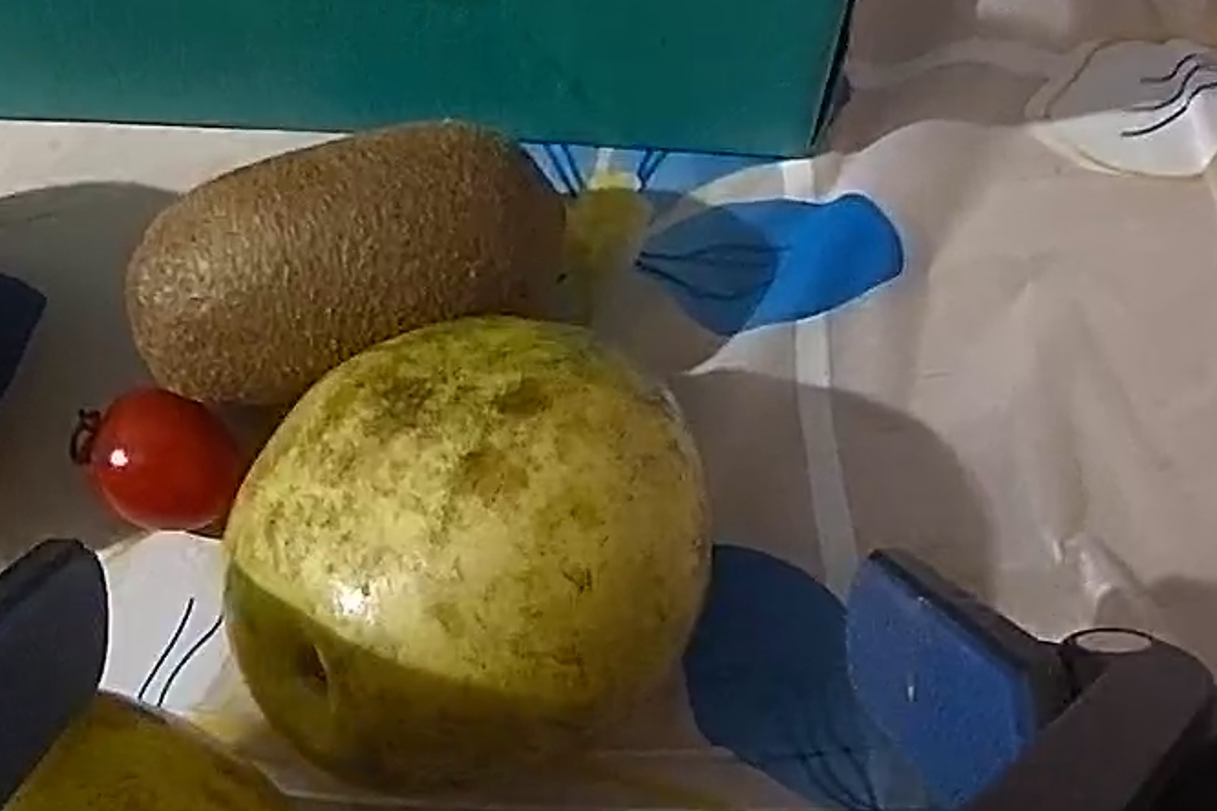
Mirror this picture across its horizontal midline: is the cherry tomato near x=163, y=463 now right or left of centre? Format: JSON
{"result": "left"}
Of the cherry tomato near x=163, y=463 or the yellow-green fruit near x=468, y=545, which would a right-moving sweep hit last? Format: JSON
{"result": "the yellow-green fruit"}
